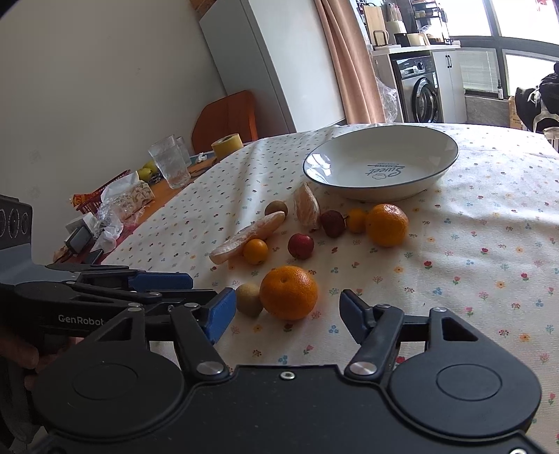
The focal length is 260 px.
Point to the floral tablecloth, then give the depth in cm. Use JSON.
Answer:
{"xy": [472, 244], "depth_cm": 18.7}

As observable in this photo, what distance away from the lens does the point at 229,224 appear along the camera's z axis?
1.150ft

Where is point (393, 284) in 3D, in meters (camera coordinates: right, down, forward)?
(0.083, 0.042, 0.189)

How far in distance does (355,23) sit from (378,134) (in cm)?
110.3

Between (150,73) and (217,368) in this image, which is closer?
(217,368)

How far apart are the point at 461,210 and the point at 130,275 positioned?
327 millimetres

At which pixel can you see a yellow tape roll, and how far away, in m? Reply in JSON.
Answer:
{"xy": [227, 144], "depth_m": 0.638}

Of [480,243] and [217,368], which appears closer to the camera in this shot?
[217,368]

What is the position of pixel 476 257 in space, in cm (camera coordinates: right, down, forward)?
(15.8, 2.3, 17.5)

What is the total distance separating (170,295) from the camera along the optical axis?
14.5cm

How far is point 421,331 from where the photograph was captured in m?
0.08

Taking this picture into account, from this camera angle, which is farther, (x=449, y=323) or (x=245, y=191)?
(x=245, y=191)

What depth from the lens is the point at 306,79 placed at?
1.04 meters

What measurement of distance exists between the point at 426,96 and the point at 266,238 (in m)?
1.91

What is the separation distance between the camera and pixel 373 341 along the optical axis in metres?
0.07

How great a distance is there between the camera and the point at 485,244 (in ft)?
0.59

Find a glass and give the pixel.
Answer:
[169, 167]

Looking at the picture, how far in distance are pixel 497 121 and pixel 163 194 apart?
2823 millimetres

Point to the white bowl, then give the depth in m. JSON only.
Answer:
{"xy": [381, 164], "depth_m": 0.345}

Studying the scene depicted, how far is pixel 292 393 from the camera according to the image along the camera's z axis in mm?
49

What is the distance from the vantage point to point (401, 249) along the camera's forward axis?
0.705 feet
